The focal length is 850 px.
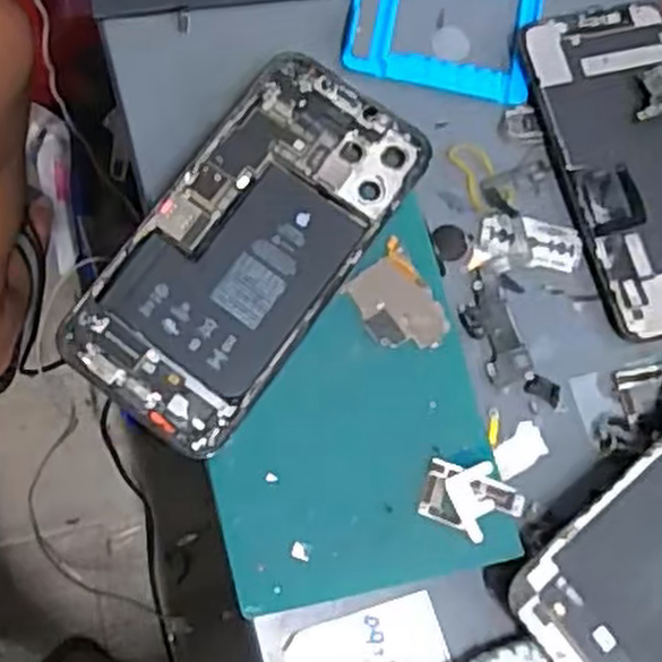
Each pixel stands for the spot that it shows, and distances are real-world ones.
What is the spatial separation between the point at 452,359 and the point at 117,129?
0.614 meters

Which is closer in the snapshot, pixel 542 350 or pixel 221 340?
pixel 221 340

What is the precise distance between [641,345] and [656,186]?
70mm

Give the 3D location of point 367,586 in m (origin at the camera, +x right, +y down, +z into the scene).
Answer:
(0.010, 0.093, 0.329)

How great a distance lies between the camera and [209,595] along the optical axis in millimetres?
1030

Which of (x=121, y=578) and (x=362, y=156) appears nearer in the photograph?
(x=362, y=156)

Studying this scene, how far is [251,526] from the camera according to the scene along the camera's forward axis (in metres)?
0.320

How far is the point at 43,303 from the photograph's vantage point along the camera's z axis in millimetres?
996

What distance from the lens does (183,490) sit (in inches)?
40.37

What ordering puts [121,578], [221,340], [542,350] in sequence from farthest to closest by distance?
[121,578] > [542,350] > [221,340]

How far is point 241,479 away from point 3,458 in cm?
77.0

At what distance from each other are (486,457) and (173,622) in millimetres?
776

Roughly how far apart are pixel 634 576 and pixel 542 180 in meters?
0.162

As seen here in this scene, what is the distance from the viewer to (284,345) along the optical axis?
330mm

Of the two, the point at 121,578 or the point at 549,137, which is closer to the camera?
the point at 549,137

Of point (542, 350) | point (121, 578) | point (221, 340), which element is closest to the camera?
point (221, 340)

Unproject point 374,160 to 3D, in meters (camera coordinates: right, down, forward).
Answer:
(0.015, -0.071, 0.353)

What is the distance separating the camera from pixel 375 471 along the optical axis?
336 millimetres

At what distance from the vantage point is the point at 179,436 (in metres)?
0.319

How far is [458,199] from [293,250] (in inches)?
3.37

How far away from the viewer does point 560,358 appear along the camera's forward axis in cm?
37.5

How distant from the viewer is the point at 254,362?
32.6 cm

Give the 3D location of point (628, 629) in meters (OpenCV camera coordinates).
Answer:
(0.103, 0.107, 0.347)
